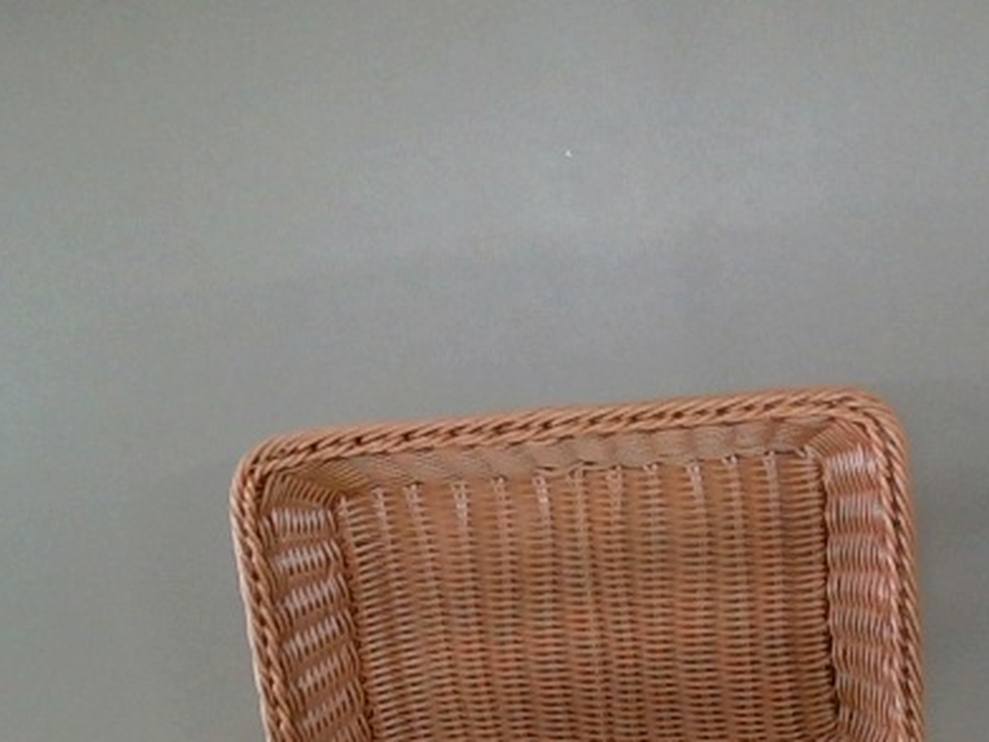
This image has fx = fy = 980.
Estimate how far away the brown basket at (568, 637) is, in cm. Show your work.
True size ~ 34.3 cm
Edges: (254, 662), (913, 610)
Size in the image = sqrt((913 - 254)**2 + (662 - 610)**2) = 661 px
Depth = focal length * true size / size in the image = 980 * 34.3 / 661 = 50.9 cm
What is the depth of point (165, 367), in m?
0.548
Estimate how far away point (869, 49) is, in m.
0.518
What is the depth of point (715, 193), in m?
0.530
